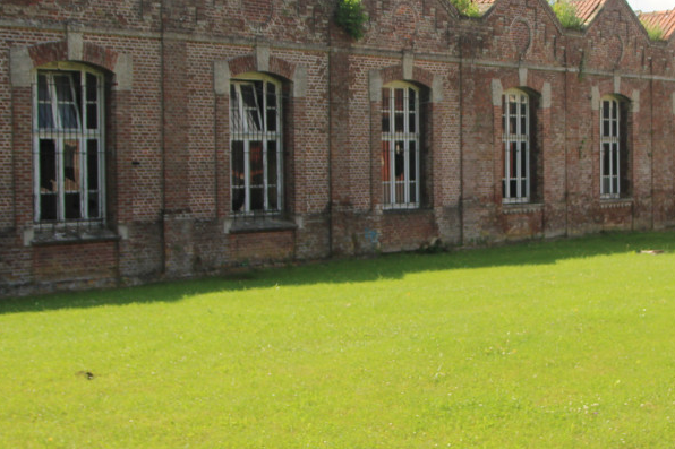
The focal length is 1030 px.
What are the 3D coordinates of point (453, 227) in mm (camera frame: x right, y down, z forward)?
(2602, 79, 23118)

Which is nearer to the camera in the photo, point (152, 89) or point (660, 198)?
point (152, 89)

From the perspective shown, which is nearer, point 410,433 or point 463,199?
point 410,433

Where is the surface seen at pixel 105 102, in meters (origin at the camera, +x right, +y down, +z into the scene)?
(-3.80, -2.05, 17.80)

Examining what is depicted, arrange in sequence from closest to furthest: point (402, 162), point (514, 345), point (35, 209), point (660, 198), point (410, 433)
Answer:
point (410, 433)
point (514, 345)
point (35, 209)
point (402, 162)
point (660, 198)

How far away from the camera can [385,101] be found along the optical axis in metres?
22.1

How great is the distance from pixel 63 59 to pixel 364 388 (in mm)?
9343

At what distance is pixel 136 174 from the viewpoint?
1802 centimetres

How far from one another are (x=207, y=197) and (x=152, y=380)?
28.8 feet

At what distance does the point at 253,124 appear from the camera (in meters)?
19.9

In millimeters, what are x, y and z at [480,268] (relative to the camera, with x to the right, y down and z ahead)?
(2700, 837, 19418)

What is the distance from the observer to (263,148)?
65.6 ft

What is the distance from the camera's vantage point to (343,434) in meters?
8.50

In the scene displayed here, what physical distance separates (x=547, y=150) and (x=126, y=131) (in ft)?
37.5

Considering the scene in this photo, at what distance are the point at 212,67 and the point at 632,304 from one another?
28.6ft

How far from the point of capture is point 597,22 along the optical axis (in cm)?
2639

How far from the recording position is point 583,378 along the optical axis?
10.2 m

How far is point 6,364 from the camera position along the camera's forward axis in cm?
1128

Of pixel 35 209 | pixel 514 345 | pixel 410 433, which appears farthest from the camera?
pixel 35 209

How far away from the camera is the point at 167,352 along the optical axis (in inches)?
466

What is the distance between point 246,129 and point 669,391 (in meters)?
11.7

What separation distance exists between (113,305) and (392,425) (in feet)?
25.1

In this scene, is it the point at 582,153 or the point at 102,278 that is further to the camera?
the point at 582,153
